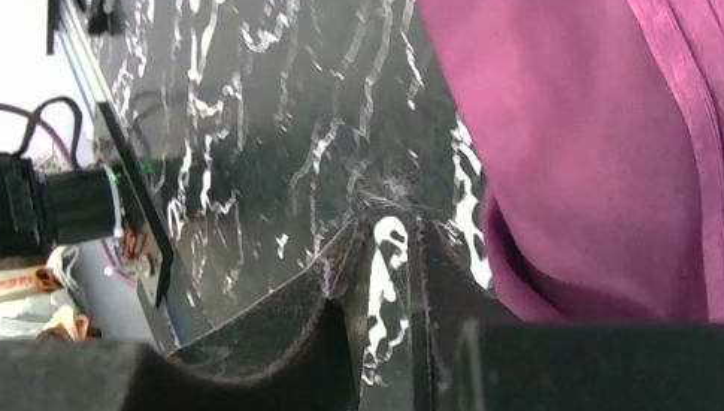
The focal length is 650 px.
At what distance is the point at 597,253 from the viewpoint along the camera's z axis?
0.163 meters

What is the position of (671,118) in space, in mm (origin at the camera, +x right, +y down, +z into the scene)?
(70, -19, 140)

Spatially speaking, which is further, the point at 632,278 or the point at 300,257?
the point at 300,257

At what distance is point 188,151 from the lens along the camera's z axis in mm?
434

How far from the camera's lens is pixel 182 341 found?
51.7 centimetres

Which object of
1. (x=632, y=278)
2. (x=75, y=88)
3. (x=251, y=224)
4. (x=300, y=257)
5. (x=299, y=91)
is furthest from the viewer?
(x=75, y=88)

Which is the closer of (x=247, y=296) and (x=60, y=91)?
(x=247, y=296)

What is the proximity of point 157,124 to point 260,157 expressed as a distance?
0.174m

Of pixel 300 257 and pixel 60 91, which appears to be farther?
pixel 60 91

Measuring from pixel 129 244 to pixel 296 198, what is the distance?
0.313 m

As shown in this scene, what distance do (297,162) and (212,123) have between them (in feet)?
0.346

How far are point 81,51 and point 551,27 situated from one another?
23.85 inches

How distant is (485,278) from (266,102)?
163 mm

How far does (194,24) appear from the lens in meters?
0.392

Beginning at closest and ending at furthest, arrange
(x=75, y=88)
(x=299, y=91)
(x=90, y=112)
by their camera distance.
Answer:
(x=299, y=91) < (x=90, y=112) < (x=75, y=88)

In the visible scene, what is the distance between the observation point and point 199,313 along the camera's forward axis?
47.1cm

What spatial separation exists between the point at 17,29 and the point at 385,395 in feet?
2.155

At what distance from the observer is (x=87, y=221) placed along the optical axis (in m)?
0.547

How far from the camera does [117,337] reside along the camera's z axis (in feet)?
2.312

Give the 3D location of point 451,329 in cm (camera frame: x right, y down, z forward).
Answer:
(1.1, 1.6, 8.3)

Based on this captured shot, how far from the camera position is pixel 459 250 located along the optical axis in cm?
22.0

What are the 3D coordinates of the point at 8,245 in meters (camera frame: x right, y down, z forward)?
(-0.257, 0.028, 0.497)

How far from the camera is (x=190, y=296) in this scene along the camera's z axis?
0.485 meters
